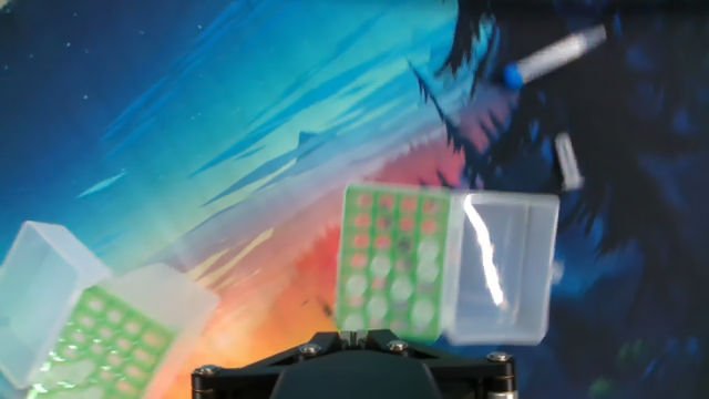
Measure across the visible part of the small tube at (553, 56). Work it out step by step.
Actual span ≈ 11.1 cm
Endpoints: (505, 81), (605, 31)
Span in pixels = √((605 - 505)² + (81 - 31)²) = 112 px
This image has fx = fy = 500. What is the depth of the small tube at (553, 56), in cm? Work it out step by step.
Distance = focal length × actual span / span in pixels = 500 × 11.1 / 112 = 49.6 cm
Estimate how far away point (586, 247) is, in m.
0.52
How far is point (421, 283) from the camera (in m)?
0.40
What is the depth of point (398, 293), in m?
0.40
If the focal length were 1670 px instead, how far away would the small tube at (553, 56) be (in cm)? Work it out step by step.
Distance = focal length × actual span / span in pixels = 1670 × 11.1 / 112 = 165.5 cm
